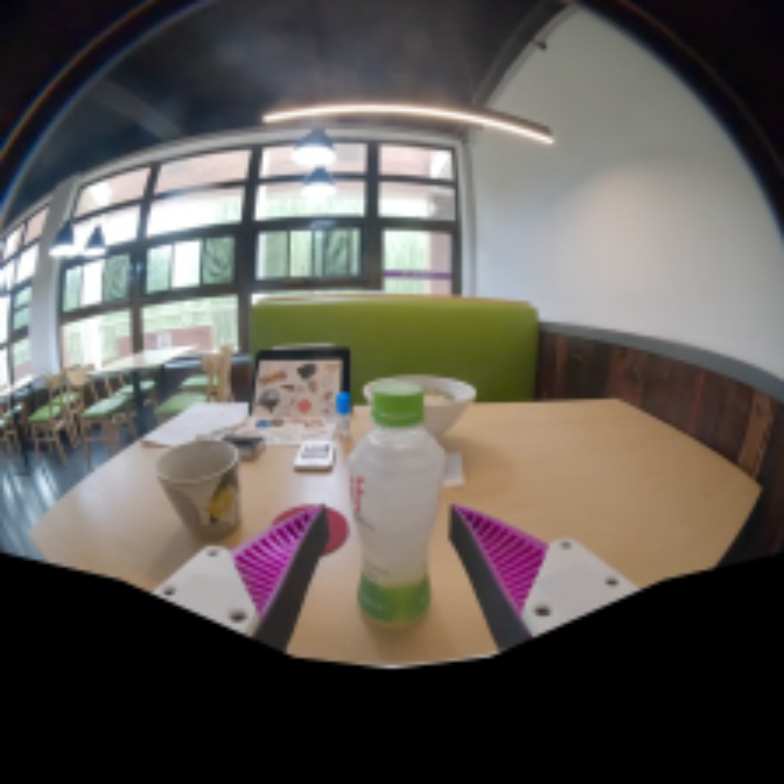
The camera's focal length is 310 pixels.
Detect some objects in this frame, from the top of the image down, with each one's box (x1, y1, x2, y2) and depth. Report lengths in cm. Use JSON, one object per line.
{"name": "black pendant lamp", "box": [294, 130, 336, 168], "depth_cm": 145.2}
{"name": "black pendant lamp", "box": [301, 168, 336, 196], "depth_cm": 199.5}
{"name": "green bench", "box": [248, 294, 539, 406], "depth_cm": 129.7}
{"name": "wooden chair", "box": [178, 343, 234, 402], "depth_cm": 220.9}
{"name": "wooden chair", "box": [154, 346, 231, 424], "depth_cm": 188.0}
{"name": "white bowl", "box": [364, 374, 476, 438], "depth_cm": 48.0}
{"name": "white bottle green cap", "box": [371, 382, 424, 427], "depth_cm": 16.2}
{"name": "white paper sheet", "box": [144, 402, 248, 448], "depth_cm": 64.7}
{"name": "patterned paper cup", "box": [158, 441, 238, 539], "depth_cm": 31.8}
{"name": "white electronic device", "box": [294, 441, 336, 472], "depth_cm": 48.0}
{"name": "red round coaster", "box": [273, 504, 346, 553], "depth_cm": 31.6}

